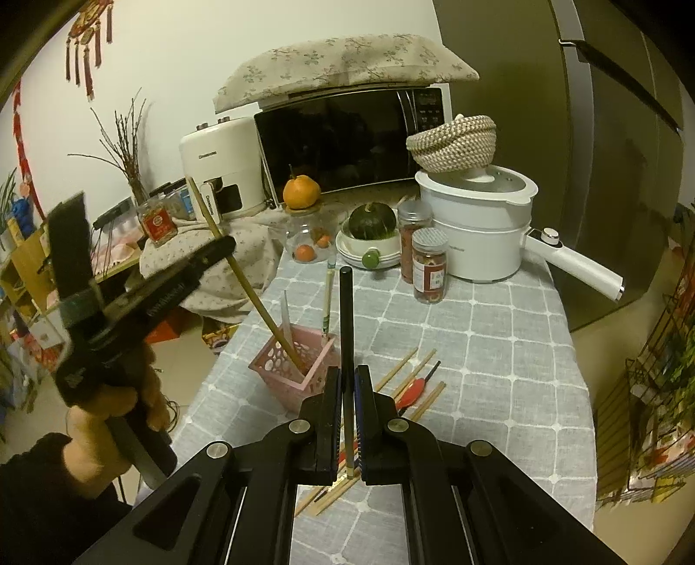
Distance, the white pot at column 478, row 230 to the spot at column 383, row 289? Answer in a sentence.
The distance separating the white pot at column 478, row 230 and the spot at column 383, row 289 is roughly 20.3 centimeters.
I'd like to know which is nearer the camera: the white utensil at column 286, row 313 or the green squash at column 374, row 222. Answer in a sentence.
Comparing the white utensil at column 286, row 313 with the green squash at column 374, row 222, the nearer to the camera is the white utensil.
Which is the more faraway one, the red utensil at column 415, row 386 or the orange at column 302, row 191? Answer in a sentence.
Between the red utensil at column 415, row 386 and the orange at column 302, row 191, the more distant from the lens is the orange.
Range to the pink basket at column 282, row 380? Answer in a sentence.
From the lens, the pink basket at column 282, row 380 is about 26.8 centimeters away.
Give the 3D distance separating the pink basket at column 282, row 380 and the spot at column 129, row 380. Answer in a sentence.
The 3D distance between the pink basket at column 282, row 380 and the spot at column 129, row 380 comes to 16.5 centimeters.
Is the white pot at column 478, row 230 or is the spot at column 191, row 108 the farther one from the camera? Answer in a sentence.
Between the white pot at column 478, row 230 and the spot at column 191, row 108, the greater distance from the camera belongs to the spot at column 191, row 108.
